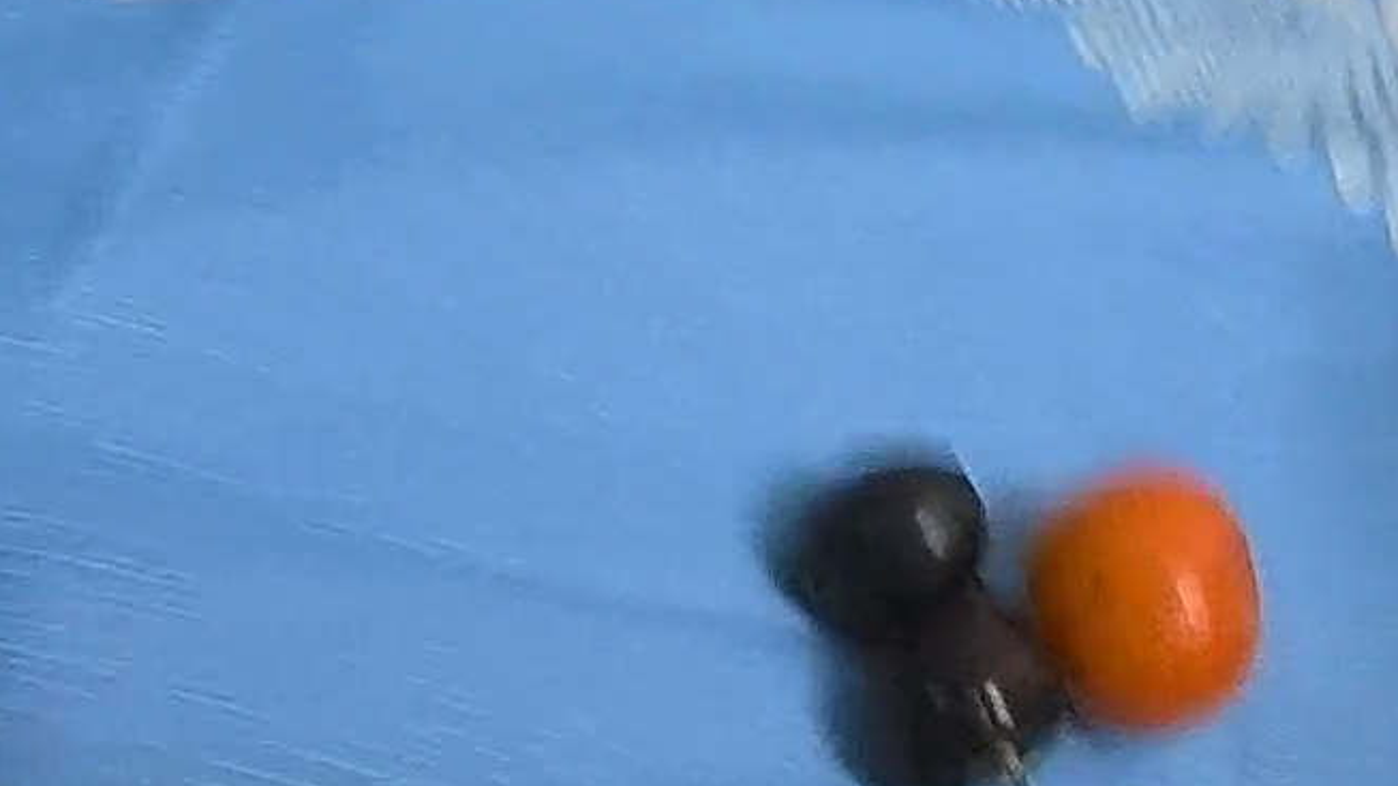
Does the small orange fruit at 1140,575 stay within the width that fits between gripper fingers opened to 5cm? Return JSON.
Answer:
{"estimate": true}
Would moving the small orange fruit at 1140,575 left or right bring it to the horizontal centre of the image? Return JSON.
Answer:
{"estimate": "left"}
